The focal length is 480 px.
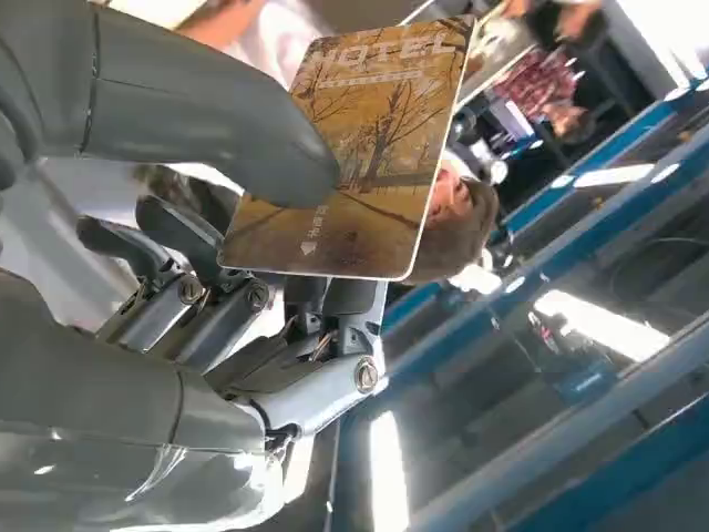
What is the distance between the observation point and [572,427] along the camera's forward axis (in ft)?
8.013

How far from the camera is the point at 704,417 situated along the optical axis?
2.093 meters

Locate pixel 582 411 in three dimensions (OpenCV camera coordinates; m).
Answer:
(1.135, 0.730, 2.432)

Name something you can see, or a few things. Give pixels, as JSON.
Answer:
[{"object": "card", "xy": [360, 145]}]

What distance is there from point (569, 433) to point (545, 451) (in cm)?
15.5

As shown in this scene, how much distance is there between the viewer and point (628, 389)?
93.96 inches

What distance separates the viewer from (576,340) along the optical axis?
7.966 ft

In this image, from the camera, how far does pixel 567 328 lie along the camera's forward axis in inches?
97.58

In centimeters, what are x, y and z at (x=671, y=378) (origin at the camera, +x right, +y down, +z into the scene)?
(153.8, 54.7, 237.5)

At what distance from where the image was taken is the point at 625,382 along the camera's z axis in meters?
2.371

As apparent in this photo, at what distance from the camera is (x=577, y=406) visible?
2454 millimetres

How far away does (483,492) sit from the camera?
2568 millimetres
